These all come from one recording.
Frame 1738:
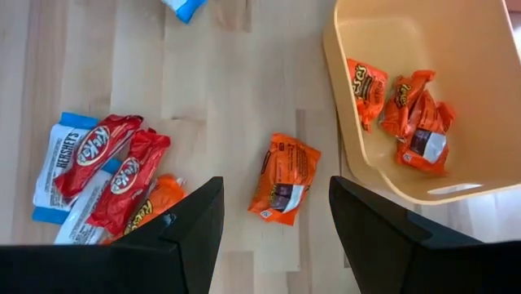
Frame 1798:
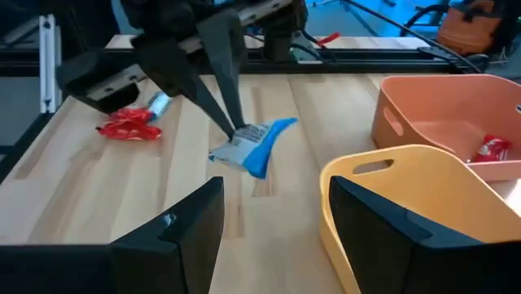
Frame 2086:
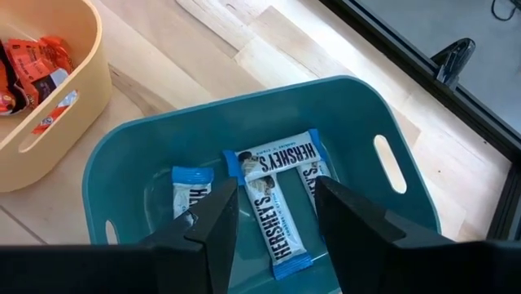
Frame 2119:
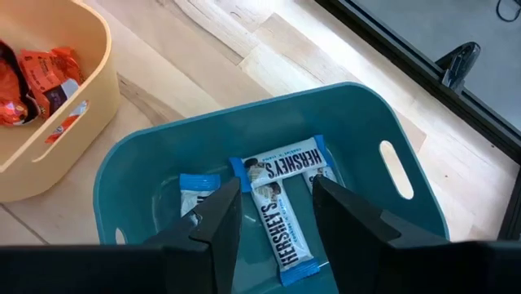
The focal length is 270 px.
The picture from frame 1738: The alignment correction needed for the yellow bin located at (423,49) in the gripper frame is 17 cm right and 5 cm up.
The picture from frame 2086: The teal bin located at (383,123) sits 13 cm from the gripper's fingertips.
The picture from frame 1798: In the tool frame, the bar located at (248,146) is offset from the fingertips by 2 cm left, 1 cm up and 3 cm forward.
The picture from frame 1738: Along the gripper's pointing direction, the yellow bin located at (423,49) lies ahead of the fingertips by 21 cm.
